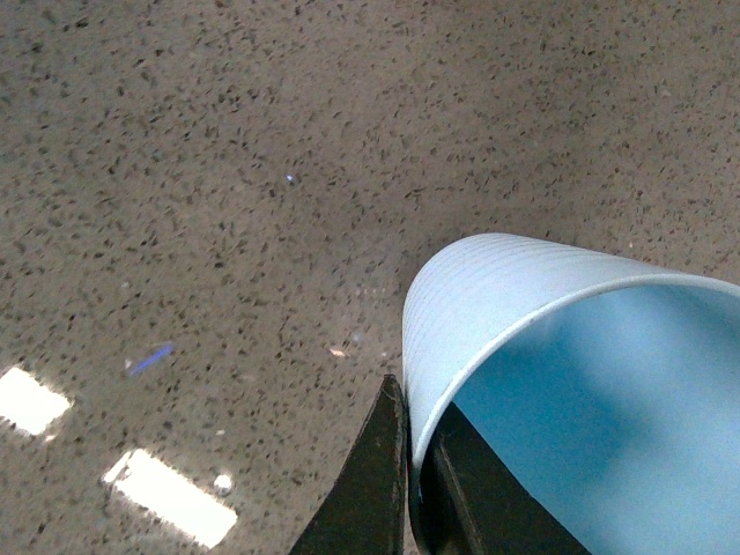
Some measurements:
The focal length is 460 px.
Q: Tell me how far into the scene the point at (612,23) sits, measured from the camera.
A: 0.168 m from the camera.
Q: I need the actual distance from the point at (612,23) to the point at (86,79), not the on-screen one.
A: Best guess: 0.179 m.
Q: Work out how far the point at (697,235) is from the camera's viewpoint.
A: It's 0.191 m away.
Q: How far into the scene is the point at (208,466), counting from the camera?
A: The camera is 0.152 m from the point at (208,466).
